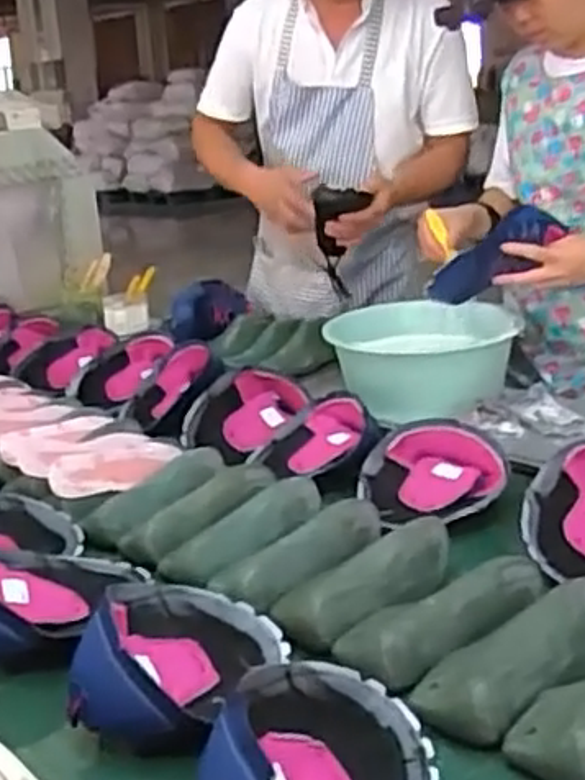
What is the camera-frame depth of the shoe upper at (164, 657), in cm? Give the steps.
Opposite edges: (72, 655), (289, 655)
Real size across the line of sight ≈ 19.7 cm
Size in pixels = 289 - 72 = 217 px
Focal length ≈ 990 px
Distance = focal length × real size / size in pixels = 990 × 19.7 / 217 = 89.9 cm
